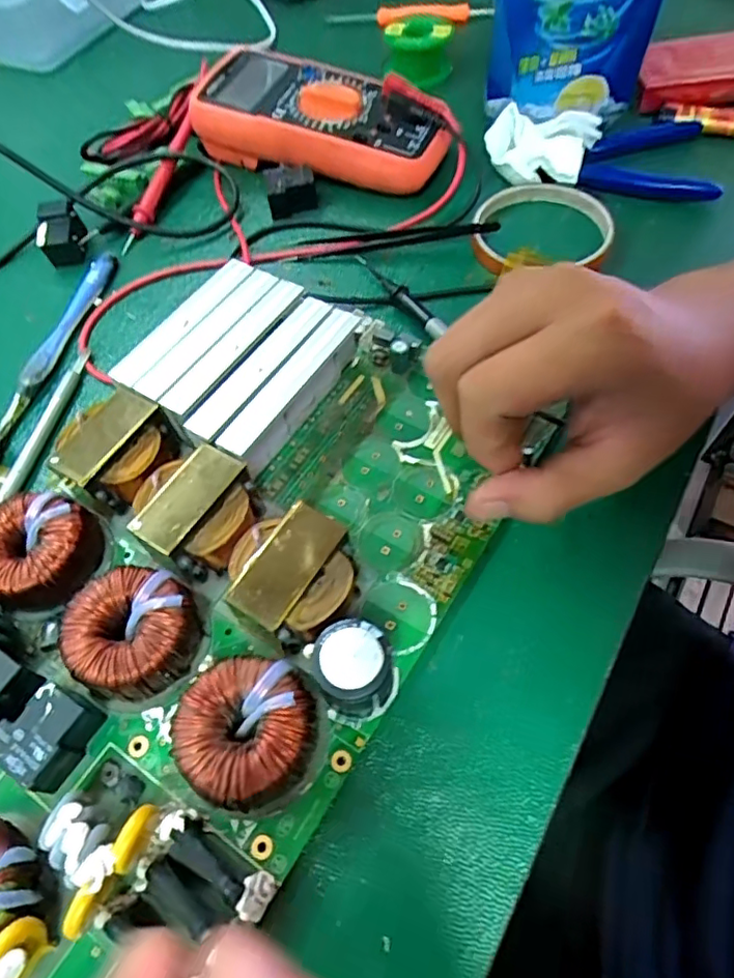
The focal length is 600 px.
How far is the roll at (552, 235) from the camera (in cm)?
36.7
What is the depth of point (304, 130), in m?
0.384
